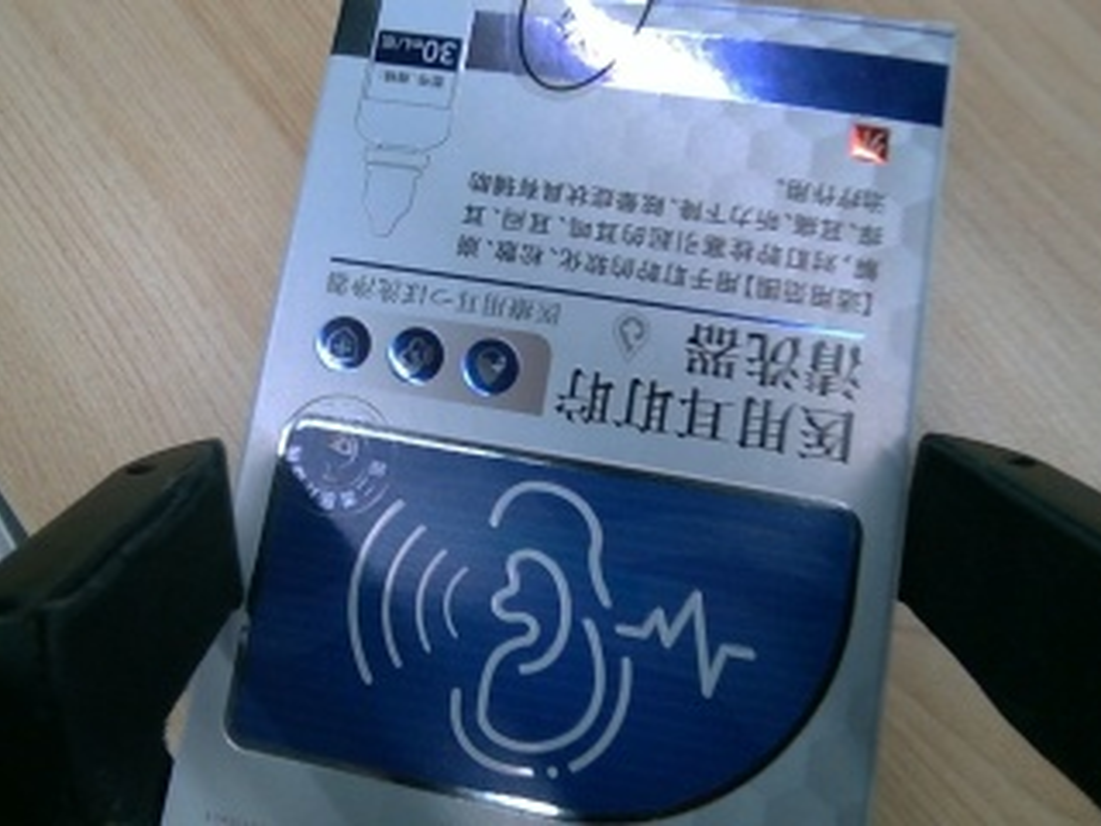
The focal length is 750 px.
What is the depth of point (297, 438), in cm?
9.9
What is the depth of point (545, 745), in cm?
9.2
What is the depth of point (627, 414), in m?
0.096
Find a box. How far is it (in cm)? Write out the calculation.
Location: (586, 428)
Endpoints: (259, 394), (910, 460)
Apparent span = √((910 - 259)² + (460 - 394)²) = 654 px
Actual span ≈ 8.4 cm
Distance = focal length · actual span / apparent span = 750 · 8.4 / 654 = 9.6 cm
